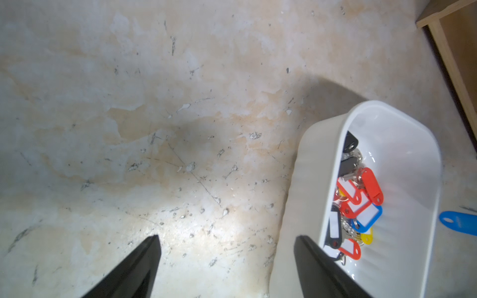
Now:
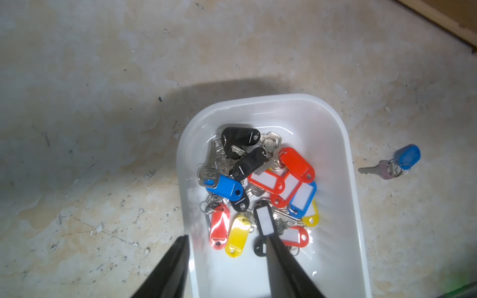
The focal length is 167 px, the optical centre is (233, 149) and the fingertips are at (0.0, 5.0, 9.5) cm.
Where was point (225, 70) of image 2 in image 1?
[342, 77]
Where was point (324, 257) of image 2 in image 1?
[365, 274]
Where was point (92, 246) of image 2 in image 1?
[175, 184]
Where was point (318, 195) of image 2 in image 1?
[381, 219]
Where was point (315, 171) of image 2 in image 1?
[384, 197]
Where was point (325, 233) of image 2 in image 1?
[377, 254]
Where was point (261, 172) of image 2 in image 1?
[346, 180]
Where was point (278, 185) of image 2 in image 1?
[356, 197]
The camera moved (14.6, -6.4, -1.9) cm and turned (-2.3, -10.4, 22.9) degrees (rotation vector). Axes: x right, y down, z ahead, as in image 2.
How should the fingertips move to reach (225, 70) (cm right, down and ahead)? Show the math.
Match in image 1: (342, 77)
Lens distortion: small
Corrected for the turn = (342, 77) rotated by (2.3, 10.4, -22.9) degrees = (347, 9)
Parallax in x = 347 - 225 = 122 px
Pixels from centre = 347 - 233 = 114 px
Depth = (focal length * move right - pixels from centre * move ahead) / parallax = (167 * 14.6 - 114 * (-1.9)) / 122 = (2438.2 - (-216.6)) / 122 = 2654.8 / 122 = 21.8 cm
Right of the camera: about -1.0 cm
Down from the camera: about -9.6 cm
From the fingertips = (right, down, depth) - fingertips = (-1.0, -9.6, 21.8) - (0.0, 5.0, 9.5) = (-1.0, -14.6, 12.3) cm
Is that point where the fingertips would close? no
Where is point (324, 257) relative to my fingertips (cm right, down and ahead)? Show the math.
Match in image 1: (365, 274)
Lens distortion: small
Corrected for the turn = (365, 274) rotated by (2.3, 10.4, -22.9) degrees = (467, 211)
Parallax in x = 467 - 324 = 143 px
Pixels from centre = 467 - 233 = 234 px
Depth = (focal length * move right - pixels from centre * move ahead) / parallax = (167 * 14.6 - 234 * (-1.9)) / 143 = (2438.2 - (-444.6)) / 143 = 2882.8 / 143 = 20.2 cm
Right of the camera: about 11.1 cm
Down from the camera: about 12.3 cm
From the fingertips = (right, down, depth) - fingertips = (11.1, 12.3, 20.2) - (0.0, 5.0, 9.5) = (11.1, 7.3, 10.7) cm
Is that point where the fingertips would close? no
